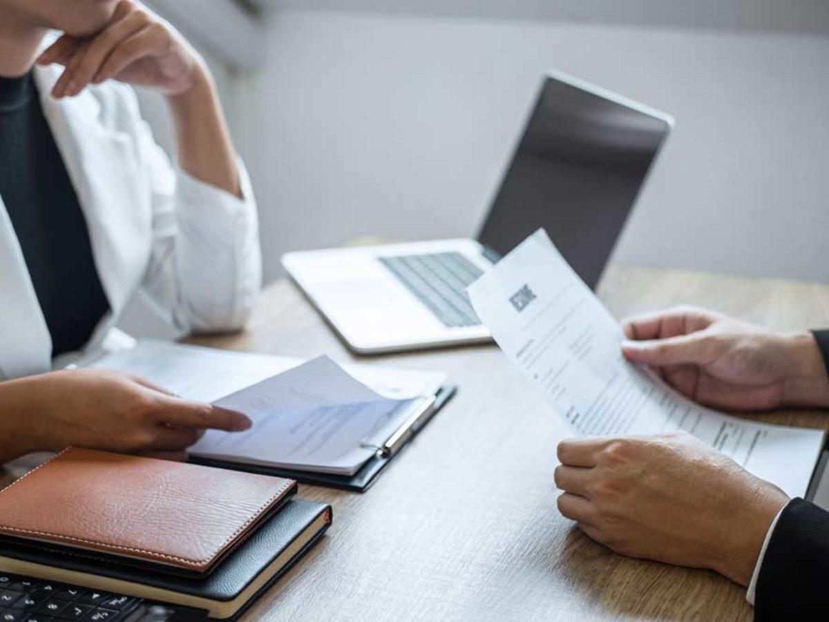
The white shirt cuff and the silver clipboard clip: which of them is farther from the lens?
The silver clipboard clip

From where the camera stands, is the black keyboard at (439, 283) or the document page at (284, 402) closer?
The document page

